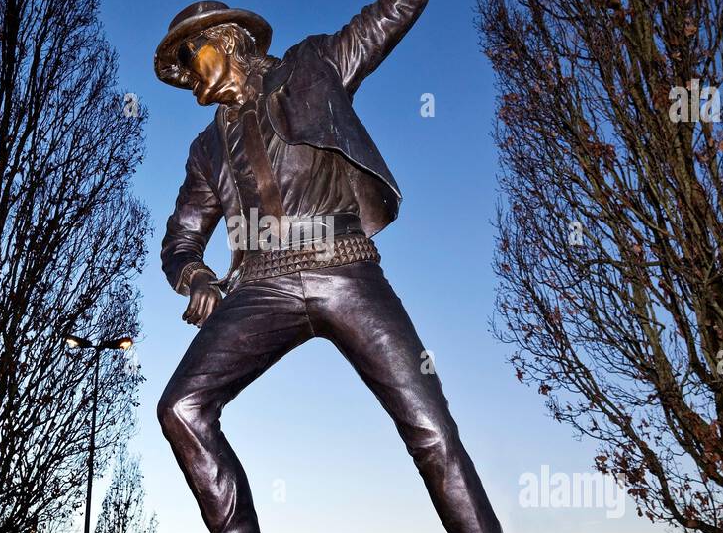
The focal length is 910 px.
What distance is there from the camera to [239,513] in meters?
3.58

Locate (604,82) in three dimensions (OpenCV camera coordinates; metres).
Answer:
(2.73, -2.07, 10.60)

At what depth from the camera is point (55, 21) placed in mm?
14367

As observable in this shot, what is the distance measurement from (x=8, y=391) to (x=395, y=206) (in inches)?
384

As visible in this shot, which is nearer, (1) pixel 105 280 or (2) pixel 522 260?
(2) pixel 522 260

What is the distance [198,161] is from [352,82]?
0.86 m

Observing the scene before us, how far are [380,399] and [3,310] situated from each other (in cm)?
1013

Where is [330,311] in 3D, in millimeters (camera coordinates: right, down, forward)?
(-132, 189, 3778)

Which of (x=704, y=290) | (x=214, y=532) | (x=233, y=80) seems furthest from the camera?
(x=704, y=290)

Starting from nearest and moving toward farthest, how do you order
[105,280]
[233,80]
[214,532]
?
[214,532] < [233,80] < [105,280]

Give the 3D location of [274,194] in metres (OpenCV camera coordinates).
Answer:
(-0.39, -0.32, 4.06)

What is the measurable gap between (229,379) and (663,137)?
7.70m

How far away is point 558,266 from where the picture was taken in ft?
36.2

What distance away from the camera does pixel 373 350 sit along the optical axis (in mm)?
3690

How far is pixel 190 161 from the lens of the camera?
450 cm

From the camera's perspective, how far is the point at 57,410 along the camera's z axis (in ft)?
42.4

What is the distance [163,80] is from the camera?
4.46 metres

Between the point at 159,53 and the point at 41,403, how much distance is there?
941 centimetres

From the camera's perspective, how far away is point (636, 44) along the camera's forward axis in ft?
34.6

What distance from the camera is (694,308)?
9.97 meters

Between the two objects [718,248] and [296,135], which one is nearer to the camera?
[296,135]

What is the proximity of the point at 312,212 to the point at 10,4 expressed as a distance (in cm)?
1226

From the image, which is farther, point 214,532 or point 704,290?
point 704,290
